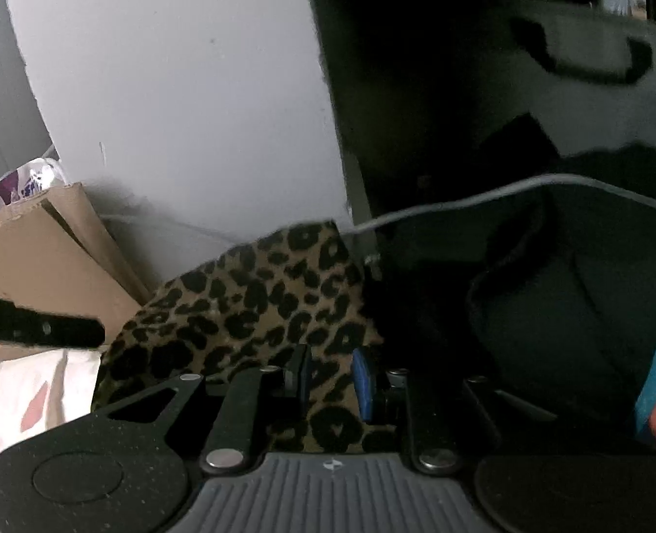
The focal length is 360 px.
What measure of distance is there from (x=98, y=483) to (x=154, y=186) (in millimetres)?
257

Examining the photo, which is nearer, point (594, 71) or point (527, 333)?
point (527, 333)

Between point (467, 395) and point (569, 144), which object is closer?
point (467, 395)

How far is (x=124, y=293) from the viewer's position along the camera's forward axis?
292mm

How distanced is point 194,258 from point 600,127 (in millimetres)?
490

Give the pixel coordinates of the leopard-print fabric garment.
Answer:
[250,306]

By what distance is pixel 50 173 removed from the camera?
346 millimetres

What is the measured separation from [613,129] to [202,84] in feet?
1.54

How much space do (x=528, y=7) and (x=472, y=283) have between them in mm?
357

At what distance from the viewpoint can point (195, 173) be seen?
25.8 cm

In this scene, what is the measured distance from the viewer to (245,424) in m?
0.07

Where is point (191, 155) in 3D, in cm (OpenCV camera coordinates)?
(-10.2, -8.3, 24.9)

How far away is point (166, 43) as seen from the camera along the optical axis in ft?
0.64

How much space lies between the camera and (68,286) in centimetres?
27.9

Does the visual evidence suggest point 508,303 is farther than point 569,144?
No

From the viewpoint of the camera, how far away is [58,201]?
0.778 feet

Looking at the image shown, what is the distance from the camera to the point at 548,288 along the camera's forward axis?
223mm

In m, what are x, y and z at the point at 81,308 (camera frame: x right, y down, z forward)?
(-0.244, 0.041, 0.297)
